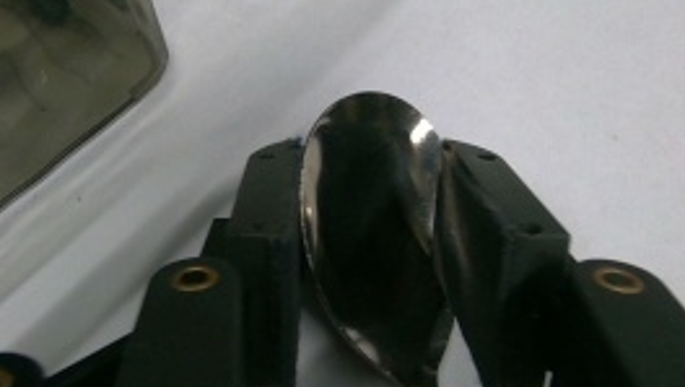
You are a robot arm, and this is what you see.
Operator: Would you say the spoon seen at (372, 232) lies more than 190 mm from where the camera is?
A. Yes
B. No
Robot: B. No
Operator: Ranking the surface at (639, 6) and the surface at (289, 151) by distance from the camera, which comes out farther?
A. the surface at (639, 6)
B. the surface at (289, 151)
Robot: A. the surface at (639, 6)
Operator: Tell me: the surface at (346, 206) or the surface at (193, 79), which is nearer the camera?
A. the surface at (346, 206)
B. the surface at (193, 79)
Robot: A. the surface at (346, 206)
Operator: i need the depth for the surface at (50, 266)
A. 109 mm
B. 232 mm
Robot: A. 109 mm
Operator: please estimate depth for the surface at (162, 263)
A. 54 mm
B. 110 mm
Robot: B. 110 mm
Operator: depth of the surface at (325, 351)
A. 26 mm
B. 50 mm
C. 97 mm
Robot: C. 97 mm
